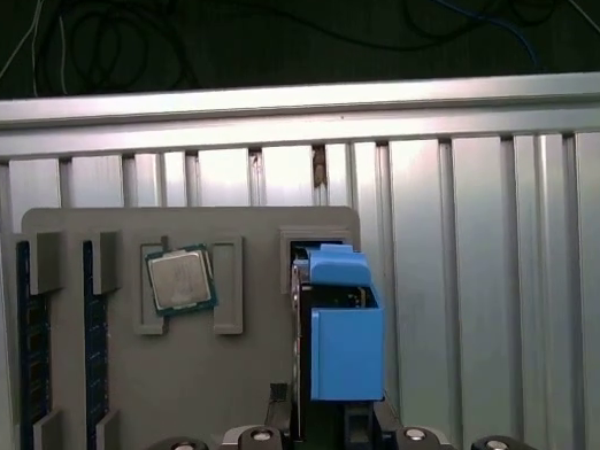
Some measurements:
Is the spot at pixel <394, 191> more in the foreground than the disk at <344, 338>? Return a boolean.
false
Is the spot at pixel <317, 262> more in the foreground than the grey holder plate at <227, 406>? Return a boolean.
true
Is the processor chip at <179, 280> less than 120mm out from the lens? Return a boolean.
false
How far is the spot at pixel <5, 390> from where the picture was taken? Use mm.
Close to 291mm.
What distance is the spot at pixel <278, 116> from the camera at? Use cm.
Close to 29cm.
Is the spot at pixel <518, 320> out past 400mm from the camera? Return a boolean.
false
